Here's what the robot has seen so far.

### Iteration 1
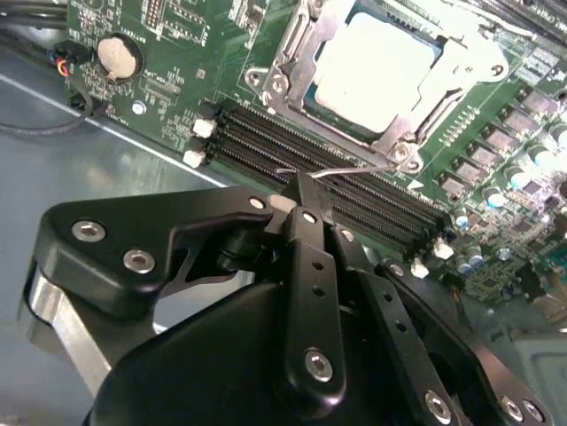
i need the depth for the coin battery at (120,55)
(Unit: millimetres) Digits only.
175

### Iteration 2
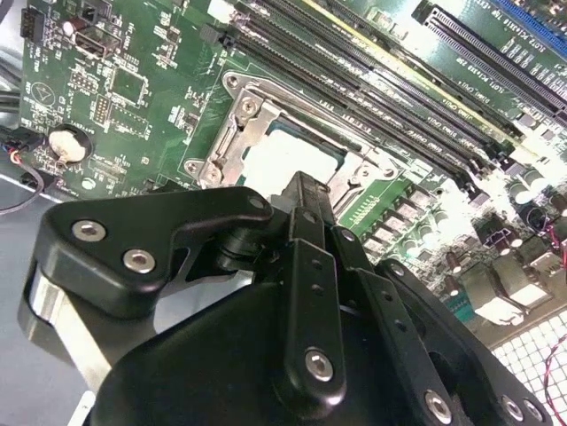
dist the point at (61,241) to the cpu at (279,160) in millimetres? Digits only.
131
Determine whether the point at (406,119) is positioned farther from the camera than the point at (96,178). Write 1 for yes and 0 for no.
0
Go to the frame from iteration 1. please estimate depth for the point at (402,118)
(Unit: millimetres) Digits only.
166
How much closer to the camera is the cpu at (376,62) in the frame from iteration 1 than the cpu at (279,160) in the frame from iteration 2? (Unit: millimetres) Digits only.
33
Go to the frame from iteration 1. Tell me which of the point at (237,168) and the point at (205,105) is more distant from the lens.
point at (237,168)
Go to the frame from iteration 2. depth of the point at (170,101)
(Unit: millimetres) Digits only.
181
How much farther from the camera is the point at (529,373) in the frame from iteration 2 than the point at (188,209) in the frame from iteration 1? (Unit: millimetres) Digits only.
102
